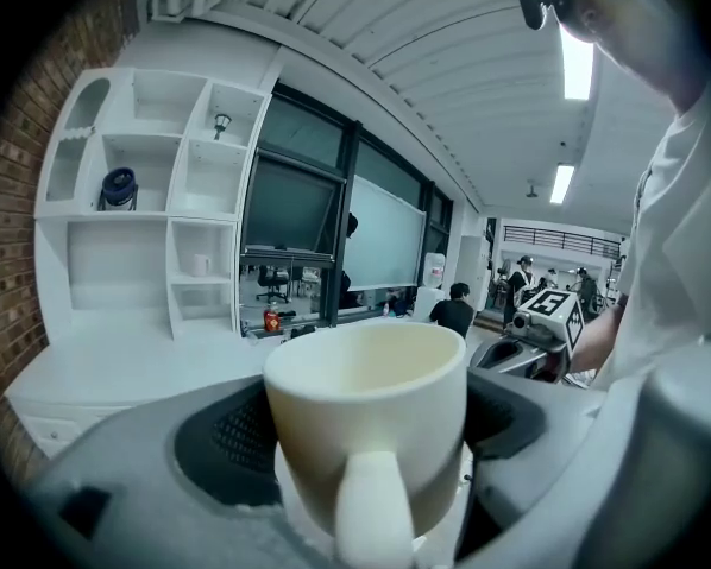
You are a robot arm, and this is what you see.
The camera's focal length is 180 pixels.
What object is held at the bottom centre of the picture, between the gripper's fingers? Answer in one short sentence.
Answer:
It is a cream-coloured mug with a handle.
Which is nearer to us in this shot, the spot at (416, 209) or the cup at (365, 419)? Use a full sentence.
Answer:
Of the spot at (416, 209) and the cup at (365, 419), the camera is closer to the cup at (365, 419).
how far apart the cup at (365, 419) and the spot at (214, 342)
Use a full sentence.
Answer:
Measured point to point, the cup at (365, 419) and the spot at (214, 342) are 0.87 meters apart.
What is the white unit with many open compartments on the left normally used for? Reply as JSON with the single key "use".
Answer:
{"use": "storing and displaying items"}
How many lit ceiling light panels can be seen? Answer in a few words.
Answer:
Two light panels.
